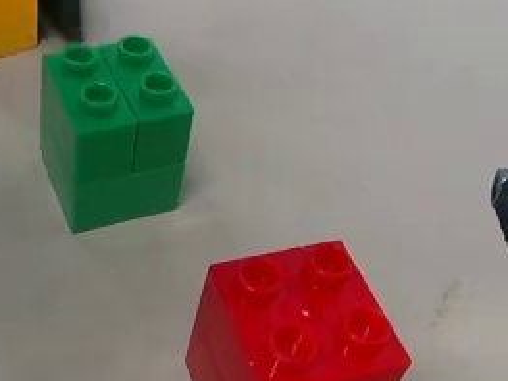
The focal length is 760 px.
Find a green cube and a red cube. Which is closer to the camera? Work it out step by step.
Green cube: pixel (156, 99), depth ≈ 18.1 cm
Red cube: pixel (297, 360), depth ≈ 13.7 cm
Depths: 13.7 < 18.1
Closer: red cube
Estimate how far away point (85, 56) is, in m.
0.19
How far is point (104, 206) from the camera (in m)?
0.19
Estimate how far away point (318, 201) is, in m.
0.21
